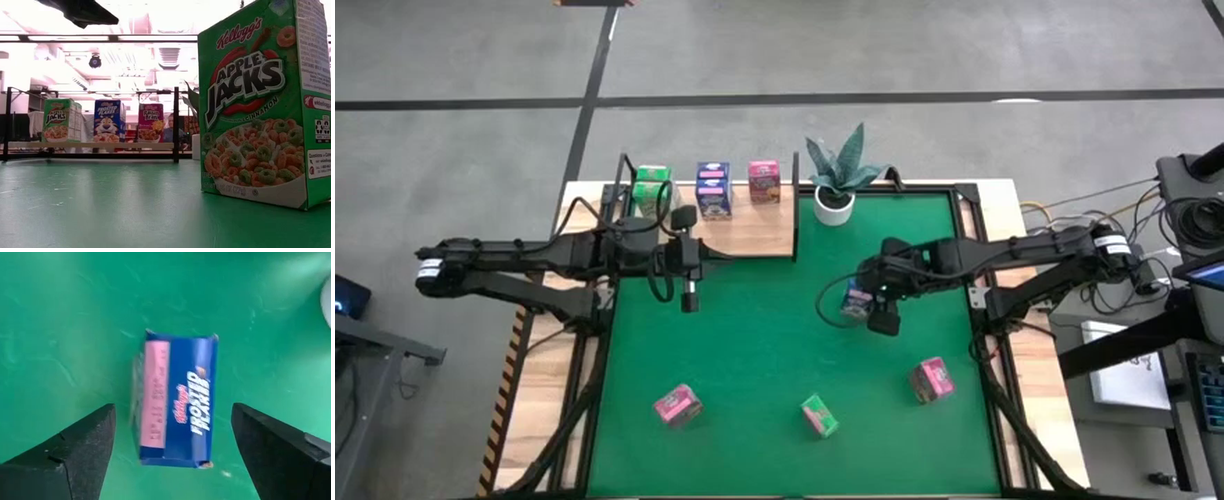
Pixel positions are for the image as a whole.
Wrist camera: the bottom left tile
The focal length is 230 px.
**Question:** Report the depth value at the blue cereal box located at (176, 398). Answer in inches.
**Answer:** Around 4.7 inches

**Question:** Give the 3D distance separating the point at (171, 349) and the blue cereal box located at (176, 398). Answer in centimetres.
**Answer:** Around 2.5 centimetres

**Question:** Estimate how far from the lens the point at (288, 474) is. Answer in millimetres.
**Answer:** Around 70 millimetres

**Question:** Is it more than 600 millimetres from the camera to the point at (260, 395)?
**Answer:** No

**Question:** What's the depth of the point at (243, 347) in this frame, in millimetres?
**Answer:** Around 263 millimetres

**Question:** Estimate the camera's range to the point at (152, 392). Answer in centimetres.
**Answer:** Around 11.9 centimetres

